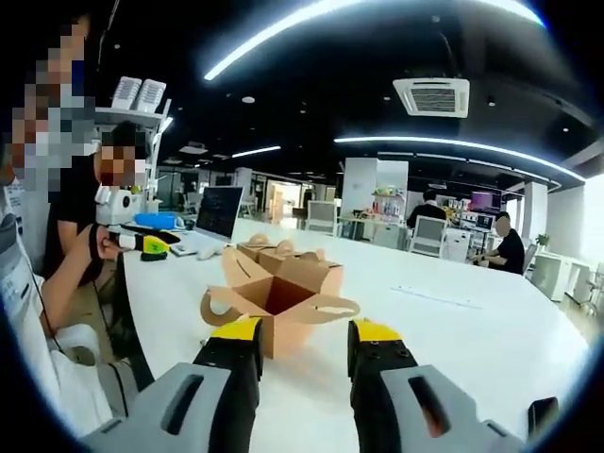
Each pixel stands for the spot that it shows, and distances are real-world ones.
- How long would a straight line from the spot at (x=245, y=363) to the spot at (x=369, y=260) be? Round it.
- 83 cm or so.
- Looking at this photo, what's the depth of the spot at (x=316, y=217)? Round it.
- Roughly 305 cm from the viewpoint.
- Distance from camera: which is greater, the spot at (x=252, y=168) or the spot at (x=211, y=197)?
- The spot at (x=252, y=168) is the more distant one.
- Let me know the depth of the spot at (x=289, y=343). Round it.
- 26 cm from the camera.
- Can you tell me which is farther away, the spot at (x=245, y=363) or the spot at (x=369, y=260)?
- The spot at (x=369, y=260) is further.
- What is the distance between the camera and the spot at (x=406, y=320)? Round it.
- Estimated at 35 cm.
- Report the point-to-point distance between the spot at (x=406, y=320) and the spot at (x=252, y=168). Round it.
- Straight line: 550 cm.
